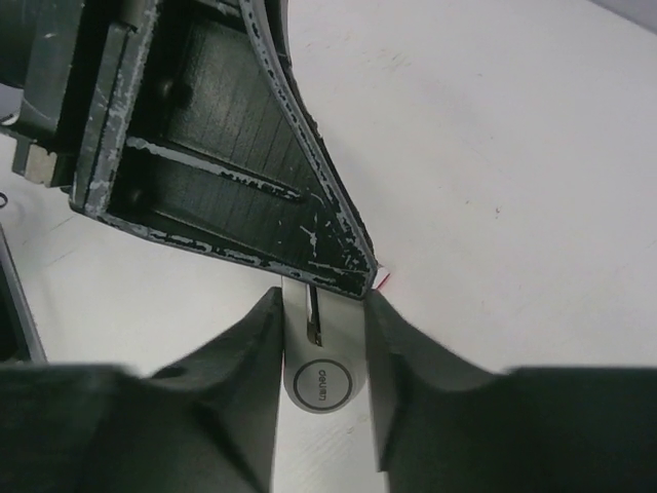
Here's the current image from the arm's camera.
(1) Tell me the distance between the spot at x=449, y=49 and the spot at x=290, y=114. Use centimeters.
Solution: 43.3 cm
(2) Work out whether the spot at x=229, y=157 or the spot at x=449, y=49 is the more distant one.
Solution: the spot at x=449, y=49
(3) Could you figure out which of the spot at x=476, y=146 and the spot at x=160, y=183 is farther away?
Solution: the spot at x=476, y=146
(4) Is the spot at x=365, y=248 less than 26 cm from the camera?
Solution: yes
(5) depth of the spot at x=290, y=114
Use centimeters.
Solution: 10.8 cm
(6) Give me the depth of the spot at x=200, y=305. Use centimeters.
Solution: 36.1 cm
